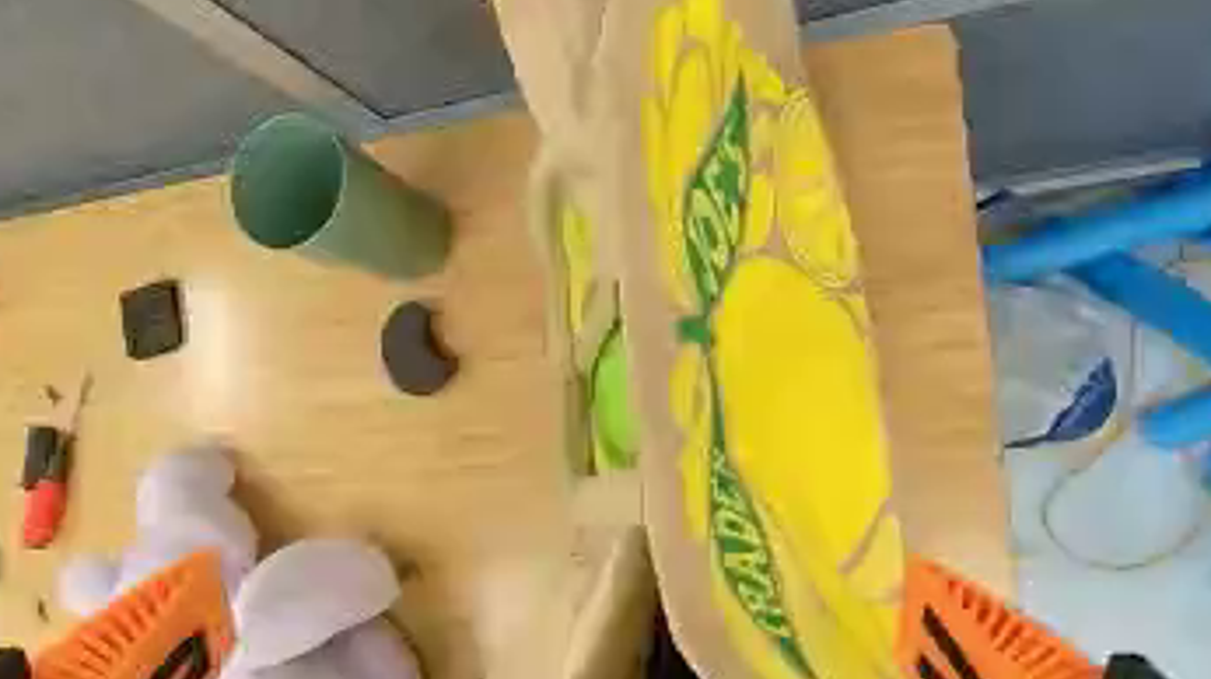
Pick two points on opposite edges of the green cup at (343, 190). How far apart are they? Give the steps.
True span ≈ 7.6 cm
Endpoints: (327, 262), (353, 146)
Span in the image = √((353 − 327)² + (262 − 146)²) = 119 px
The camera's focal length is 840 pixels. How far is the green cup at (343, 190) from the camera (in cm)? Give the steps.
Distance from the camera = focal length × true span / span in the image = 840 × 7.6 / 119 = 53.6 cm
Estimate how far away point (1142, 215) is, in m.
1.010
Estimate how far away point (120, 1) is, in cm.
55.5
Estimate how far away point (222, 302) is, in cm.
76.6
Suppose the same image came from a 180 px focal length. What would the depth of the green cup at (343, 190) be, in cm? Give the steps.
Distance from the camera = focal length × true span / span in the image = 180 × 7.6 / 119 = 11.5 cm
